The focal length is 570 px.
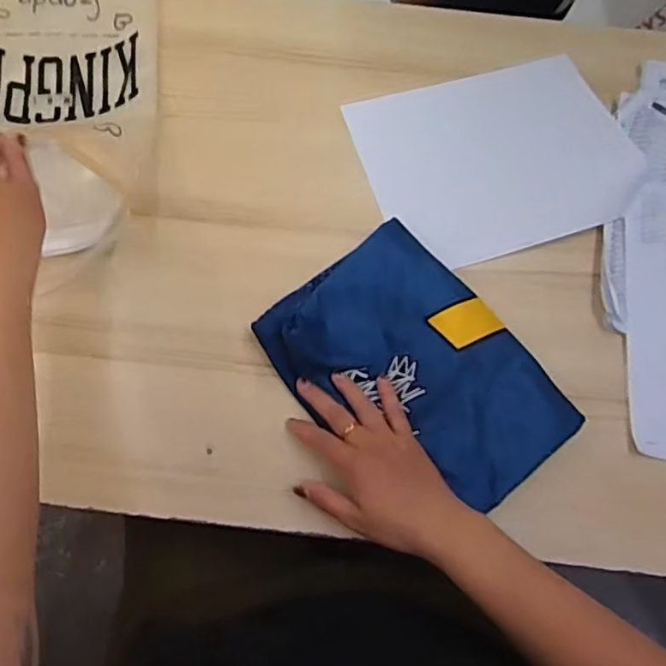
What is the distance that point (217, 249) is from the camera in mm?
554

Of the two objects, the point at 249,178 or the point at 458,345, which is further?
the point at 249,178

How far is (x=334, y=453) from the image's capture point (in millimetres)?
487

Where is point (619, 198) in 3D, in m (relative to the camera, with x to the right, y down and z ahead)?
(0.292, -0.142, 0.627)

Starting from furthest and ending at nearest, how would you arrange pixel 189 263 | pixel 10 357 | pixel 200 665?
pixel 189 263
pixel 200 665
pixel 10 357

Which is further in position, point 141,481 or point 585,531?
point 585,531

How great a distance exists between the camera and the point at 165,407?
0.52 metres

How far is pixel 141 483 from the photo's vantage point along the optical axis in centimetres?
49.8

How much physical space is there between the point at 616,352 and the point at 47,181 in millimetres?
567

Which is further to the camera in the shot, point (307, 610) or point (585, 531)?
point (585, 531)

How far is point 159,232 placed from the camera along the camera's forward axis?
1.769 feet

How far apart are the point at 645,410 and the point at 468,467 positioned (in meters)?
0.19

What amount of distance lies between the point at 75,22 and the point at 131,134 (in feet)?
0.62

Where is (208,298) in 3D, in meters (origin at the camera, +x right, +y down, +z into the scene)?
(-0.121, -0.033, 0.540)

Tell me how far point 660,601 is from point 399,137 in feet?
2.29

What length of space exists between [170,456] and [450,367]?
0.26m

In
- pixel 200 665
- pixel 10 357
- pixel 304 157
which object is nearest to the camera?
pixel 10 357

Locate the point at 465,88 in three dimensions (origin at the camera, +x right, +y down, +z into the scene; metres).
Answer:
(0.144, -0.272, 0.638)

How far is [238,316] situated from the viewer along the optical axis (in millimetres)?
542

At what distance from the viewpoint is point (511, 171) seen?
0.64 meters

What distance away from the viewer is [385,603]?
486mm

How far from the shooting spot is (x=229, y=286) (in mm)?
546

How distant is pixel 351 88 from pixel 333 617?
0.53 metres
